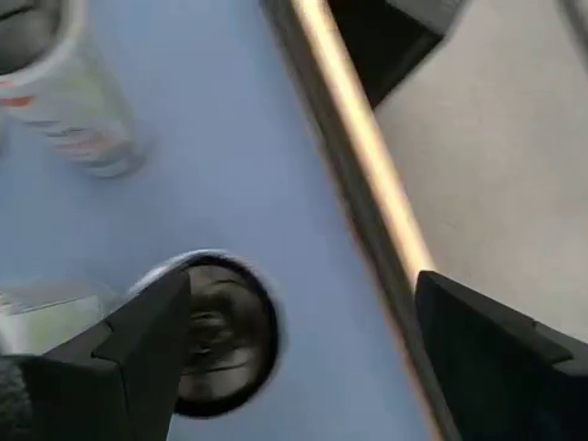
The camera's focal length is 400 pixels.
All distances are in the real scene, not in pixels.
dist the spot at <496, 110> to the spot at <292, 277>	1200 mm
depth to the spot at <496, 110>	1246 mm
the spot at <520, 192> / the spot at <298, 75> distance	1146 mm
the spot at <355, 154> to the spot at <537, 98> straight line	1263 mm
